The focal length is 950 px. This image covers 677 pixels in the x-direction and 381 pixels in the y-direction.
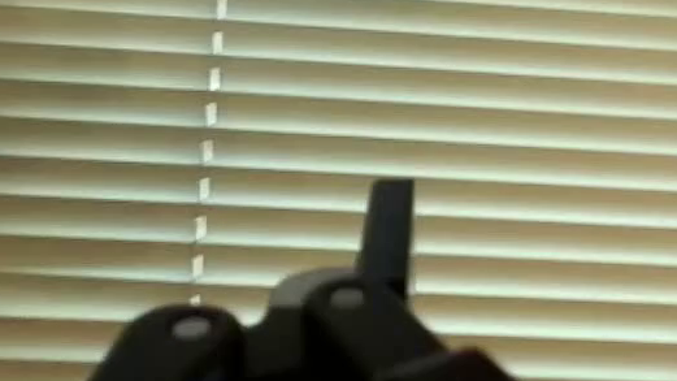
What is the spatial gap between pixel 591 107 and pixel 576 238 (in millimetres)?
72

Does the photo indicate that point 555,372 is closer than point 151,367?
No

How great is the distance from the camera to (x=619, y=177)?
1.647 ft

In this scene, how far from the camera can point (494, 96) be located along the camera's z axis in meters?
0.505

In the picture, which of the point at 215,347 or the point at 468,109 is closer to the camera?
the point at 215,347

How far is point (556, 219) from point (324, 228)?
0.122m

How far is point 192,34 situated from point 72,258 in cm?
12.9

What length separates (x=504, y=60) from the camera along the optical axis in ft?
1.658

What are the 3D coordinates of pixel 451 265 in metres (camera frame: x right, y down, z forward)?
(0.059, 0.039, 0.495)

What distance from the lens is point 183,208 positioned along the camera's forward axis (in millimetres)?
500

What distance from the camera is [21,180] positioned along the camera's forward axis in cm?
50.4

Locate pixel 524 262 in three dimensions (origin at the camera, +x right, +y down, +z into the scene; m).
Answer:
(0.097, 0.037, 0.496)

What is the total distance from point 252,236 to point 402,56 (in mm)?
122

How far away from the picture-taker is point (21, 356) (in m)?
0.492

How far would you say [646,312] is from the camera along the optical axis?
49.3cm

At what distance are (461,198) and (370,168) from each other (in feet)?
0.165

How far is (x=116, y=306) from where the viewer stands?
493mm

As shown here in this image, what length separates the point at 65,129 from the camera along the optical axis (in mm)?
506

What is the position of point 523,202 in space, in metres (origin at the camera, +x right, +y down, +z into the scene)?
(0.098, 0.006, 0.499)

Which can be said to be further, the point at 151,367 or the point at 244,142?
the point at 244,142

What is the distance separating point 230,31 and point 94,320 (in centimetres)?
16.1
